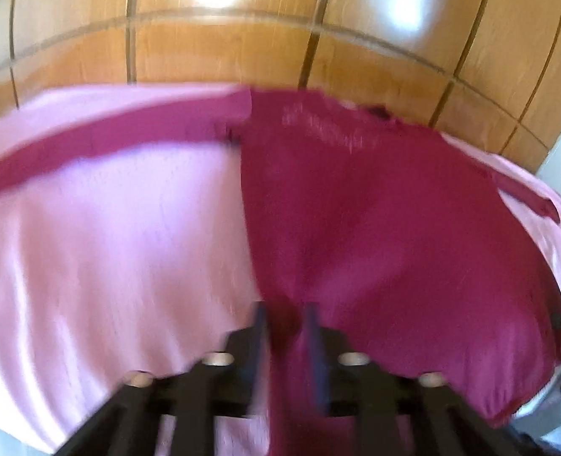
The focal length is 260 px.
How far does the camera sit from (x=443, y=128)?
623 mm

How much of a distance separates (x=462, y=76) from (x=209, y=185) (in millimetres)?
713

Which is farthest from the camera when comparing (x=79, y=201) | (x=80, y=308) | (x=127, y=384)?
(x=79, y=201)

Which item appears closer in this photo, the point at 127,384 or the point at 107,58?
the point at 127,384

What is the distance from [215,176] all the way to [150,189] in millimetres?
66

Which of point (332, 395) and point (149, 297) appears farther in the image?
point (149, 297)

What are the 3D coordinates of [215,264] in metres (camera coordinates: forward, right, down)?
(0.186, -0.048, 0.027)

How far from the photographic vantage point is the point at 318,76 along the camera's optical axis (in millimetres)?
507

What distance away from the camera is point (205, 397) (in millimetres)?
58

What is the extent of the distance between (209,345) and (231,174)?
170 mm

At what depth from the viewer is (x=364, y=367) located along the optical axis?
0.070 metres

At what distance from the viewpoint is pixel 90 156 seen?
0.798ft

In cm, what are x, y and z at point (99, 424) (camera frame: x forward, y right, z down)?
(4.1, -4.9, 5.1)

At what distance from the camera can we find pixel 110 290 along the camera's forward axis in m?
0.154

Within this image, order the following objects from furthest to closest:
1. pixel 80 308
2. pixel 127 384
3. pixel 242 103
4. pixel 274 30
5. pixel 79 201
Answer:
pixel 274 30
pixel 242 103
pixel 79 201
pixel 80 308
pixel 127 384

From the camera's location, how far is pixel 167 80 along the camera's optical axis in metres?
0.456

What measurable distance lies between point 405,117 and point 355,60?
21.7cm

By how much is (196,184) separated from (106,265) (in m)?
0.114

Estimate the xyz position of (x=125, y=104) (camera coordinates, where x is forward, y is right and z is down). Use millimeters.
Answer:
(369, -276, -225)

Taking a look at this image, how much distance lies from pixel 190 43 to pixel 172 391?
566 mm

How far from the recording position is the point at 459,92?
0.527m

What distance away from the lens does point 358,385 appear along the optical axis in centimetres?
6.4

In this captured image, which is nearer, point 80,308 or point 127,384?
point 127,384
